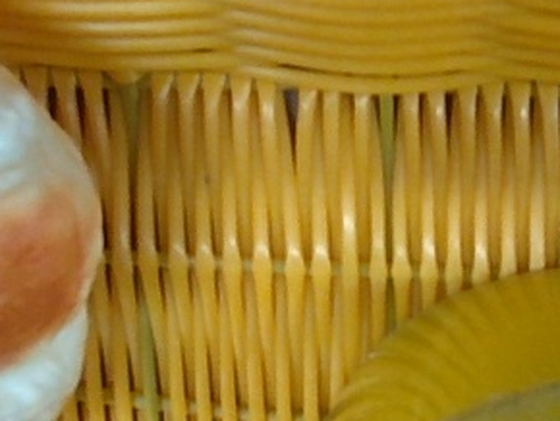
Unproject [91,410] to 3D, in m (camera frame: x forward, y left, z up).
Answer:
(0.158, 0.038, -0.041)

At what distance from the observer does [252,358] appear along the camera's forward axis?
0.149m

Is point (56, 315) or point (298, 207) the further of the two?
point (298, 207)

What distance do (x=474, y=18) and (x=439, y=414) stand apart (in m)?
0.058

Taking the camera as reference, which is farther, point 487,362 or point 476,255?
point 476,255

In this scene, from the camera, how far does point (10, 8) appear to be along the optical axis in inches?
4.83

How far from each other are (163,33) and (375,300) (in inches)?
2.36

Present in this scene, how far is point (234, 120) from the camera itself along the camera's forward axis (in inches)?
5.54

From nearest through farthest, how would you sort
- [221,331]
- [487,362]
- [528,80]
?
[487,362] < [528,80] < [221,331]

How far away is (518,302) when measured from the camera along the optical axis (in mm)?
126

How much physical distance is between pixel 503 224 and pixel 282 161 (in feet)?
0.139

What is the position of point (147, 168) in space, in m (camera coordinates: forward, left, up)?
(0.146, 0.024, 0.007)

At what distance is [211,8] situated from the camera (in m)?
0.116

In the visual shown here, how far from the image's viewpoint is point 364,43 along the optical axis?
0.120 meters

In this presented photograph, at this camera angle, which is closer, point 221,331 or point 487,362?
point 487,362

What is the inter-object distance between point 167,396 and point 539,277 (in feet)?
0.260

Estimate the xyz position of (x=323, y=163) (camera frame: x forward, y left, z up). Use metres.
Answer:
(0.140, -0.008, 0.008)

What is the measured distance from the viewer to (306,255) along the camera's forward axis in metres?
0.146

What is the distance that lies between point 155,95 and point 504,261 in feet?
0.231

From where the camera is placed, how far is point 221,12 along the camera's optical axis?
0.117 meters

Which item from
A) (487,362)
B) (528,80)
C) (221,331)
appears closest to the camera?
(487,362)

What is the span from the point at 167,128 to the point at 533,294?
0.073 m

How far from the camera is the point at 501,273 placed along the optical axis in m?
0.138
